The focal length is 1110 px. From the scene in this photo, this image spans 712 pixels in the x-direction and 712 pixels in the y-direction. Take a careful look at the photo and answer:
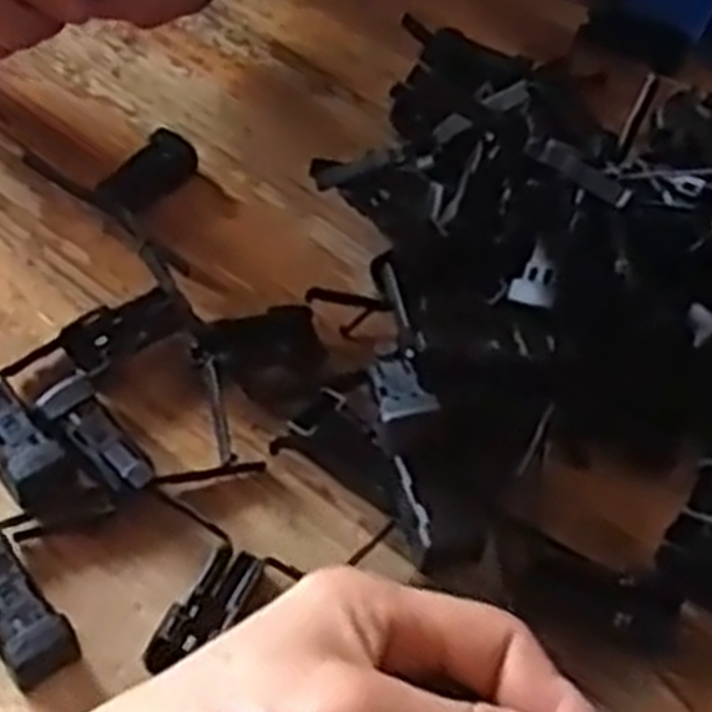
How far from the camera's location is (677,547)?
0.374 m

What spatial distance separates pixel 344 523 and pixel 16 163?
0.194 m

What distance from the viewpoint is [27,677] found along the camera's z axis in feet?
1.012

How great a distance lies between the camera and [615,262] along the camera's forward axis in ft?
1.248

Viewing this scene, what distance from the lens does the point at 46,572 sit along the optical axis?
1.108 feet

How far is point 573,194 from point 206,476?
0.158 meters

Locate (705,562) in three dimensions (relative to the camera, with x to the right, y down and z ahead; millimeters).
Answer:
(106, 62, 373)

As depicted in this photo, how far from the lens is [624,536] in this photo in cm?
39.2

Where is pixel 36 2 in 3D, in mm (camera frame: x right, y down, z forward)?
(-113, -126, 372)

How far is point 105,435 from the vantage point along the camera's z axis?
1.159 ft

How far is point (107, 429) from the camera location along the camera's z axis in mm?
355

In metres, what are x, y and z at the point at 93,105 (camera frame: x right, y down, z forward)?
(-0.112, -0.107, 0.456)

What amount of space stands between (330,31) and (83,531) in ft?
0.909

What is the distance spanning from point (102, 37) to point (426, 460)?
0.256 meters

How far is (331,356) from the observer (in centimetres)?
39.0

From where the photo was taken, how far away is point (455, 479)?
35.8 cm
